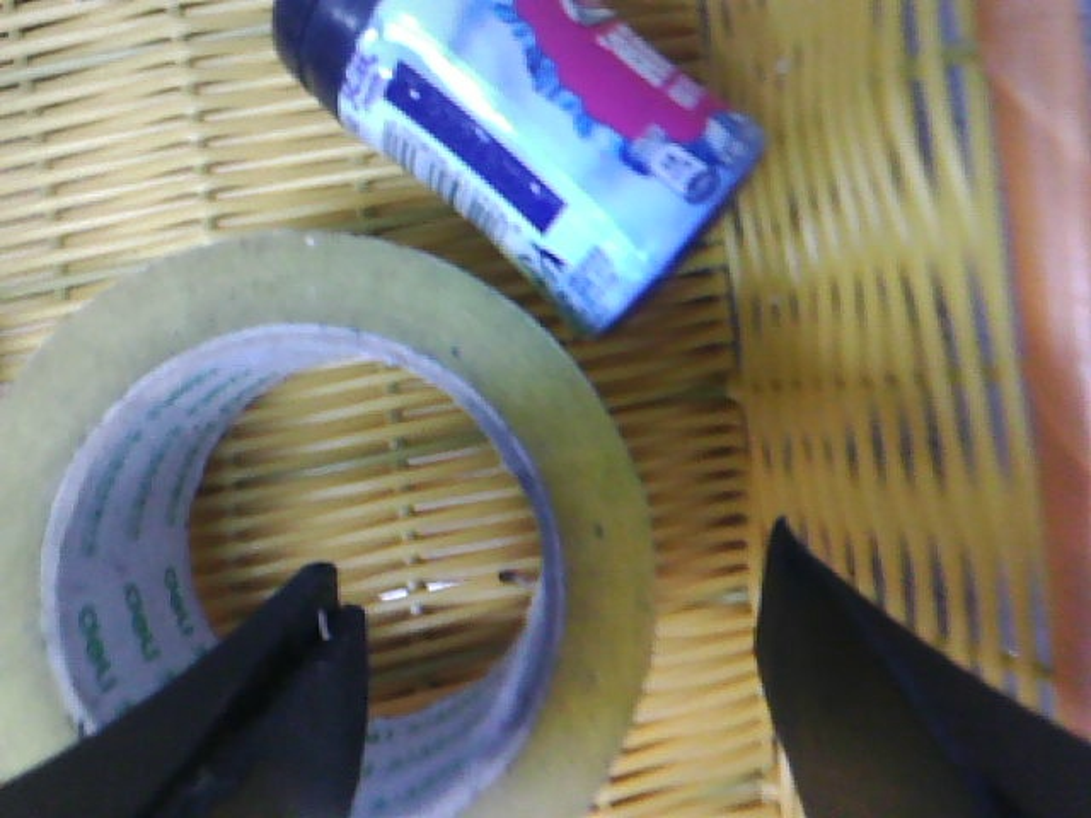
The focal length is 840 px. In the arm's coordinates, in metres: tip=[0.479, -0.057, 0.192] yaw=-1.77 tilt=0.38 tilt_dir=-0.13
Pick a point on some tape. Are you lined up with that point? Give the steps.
Tape: pixel (115, 416)
Spot straight below the gripper: (563, 593)
Offset right in the picture ≈ -0.069 m
Offset up in the picture ≈ 0.030 m
Picture right, in the arm's axes = (cos(yaw), sin(yaw)) = (cos(-1.77), sin(-1.77)) = (-0.198, -0.980)
Picture up, in the arm's axes = (-sin(yaw), cos(yaw)) = (0.980, -0.198)
Move = offset right × picture right + offset up × picture up = -0.069 × (-0.198, -0.980) + 0.030 × (0.980, -0.198) = (0.043, 0.062) m
Target = tip + move = (0.479, -0.057) + (0.043, 0.062) = (0.522, 0.005) m
Distance to move = √(0.043² + 0.062²) = 0.075 m
Lined up (within 0.02 m)? 0.075 ≥ 0.02, so no
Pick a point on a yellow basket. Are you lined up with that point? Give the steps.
Yellow basket: pixel (861, 365)
Spot straight below the gripper: (563, 593)
Offset right in the picture ≈ 0.053 m
Offset up in the picture ≈ 0.036 m
Picture right, in the arm's axes = (cos(yaw), sin(yaw)) = (cos(-1.77), sin(-1.77)) = (-0.198, -0.980)
Picture up, in the arm's axes = (-sin(yaw), cos(yaw)) = (0.980, -0.198)
Move = offset right × picture right + offset up × picture up = 0.053 × (-0.198, -0.980) + 0.036 × (0.980, -0.198) = (0.025, -0.059) m
Target = tip + move = (0.479, -0.057) + (0.025, -0.059) = (0.504, -0.116) m
Distance to move = √(0.025² + (-0.059)²) = 0.064 m
Lined up (within 0.02 m)? 0.064 ≥ 0.02, so no
